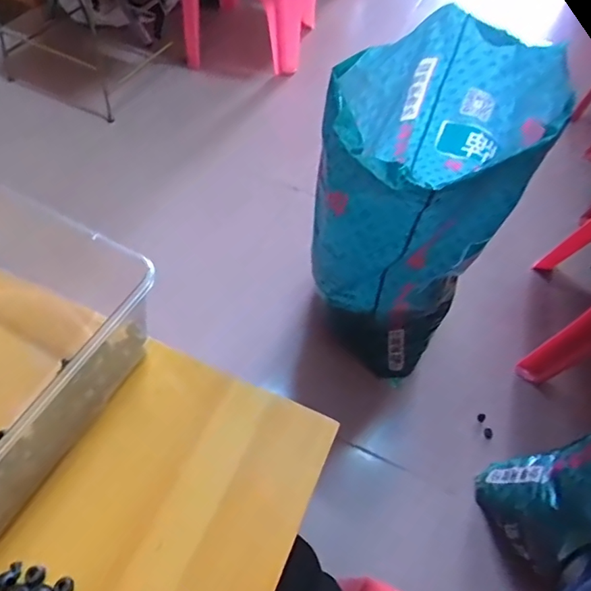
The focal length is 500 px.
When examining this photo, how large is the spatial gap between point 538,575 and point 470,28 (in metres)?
0.871

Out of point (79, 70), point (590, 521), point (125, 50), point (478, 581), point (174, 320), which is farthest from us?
point (125, 50)

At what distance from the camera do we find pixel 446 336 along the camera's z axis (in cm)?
142.9

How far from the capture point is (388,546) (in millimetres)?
1003

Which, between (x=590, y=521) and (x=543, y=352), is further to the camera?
(x=543, y=352)

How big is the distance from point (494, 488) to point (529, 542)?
99mm

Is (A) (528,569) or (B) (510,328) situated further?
(B) (510,328)

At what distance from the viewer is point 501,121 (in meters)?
0.841

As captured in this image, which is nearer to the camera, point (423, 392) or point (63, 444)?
point (63, 444)

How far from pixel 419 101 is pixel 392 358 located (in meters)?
0.514

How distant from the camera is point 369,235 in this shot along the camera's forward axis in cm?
75.0

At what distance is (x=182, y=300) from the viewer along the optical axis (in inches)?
48.84

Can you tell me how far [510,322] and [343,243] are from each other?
2.550 feet

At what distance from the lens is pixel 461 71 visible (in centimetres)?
79.3

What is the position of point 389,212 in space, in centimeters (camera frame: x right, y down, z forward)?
(12.8, -11.4, 68.2)

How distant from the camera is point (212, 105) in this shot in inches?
55.46

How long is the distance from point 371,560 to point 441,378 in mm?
549

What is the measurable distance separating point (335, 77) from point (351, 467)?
73.5 cm

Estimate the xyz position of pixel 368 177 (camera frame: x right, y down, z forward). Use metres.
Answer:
(0.092, -0.152, 0.635)

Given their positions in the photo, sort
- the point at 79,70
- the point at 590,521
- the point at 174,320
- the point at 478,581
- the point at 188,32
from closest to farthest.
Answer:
1. the point at 590,521
2. the point at 478,581
3. the point at 174,320
4. the point at 79,70
5. the point at 188,32

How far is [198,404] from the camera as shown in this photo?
536 millimetres

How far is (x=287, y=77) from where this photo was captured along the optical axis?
167.7 cm

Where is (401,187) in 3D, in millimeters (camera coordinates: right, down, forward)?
(126, -130, 595)
